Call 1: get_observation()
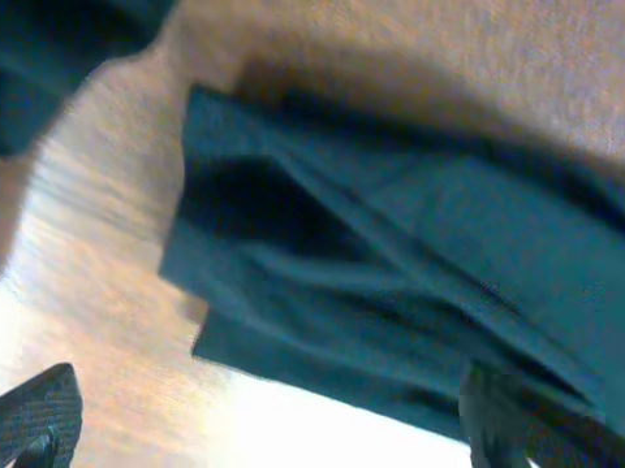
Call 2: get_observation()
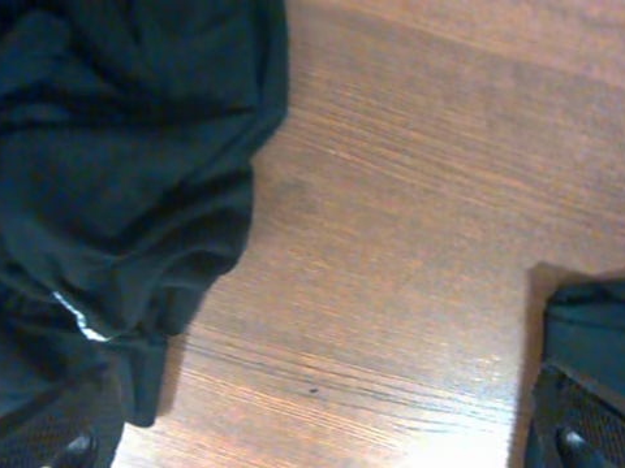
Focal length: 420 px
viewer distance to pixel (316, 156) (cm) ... 30.0
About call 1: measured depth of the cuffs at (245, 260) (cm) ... 16.1
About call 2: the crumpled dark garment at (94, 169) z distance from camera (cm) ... 23.6
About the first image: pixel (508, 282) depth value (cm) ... 18.5
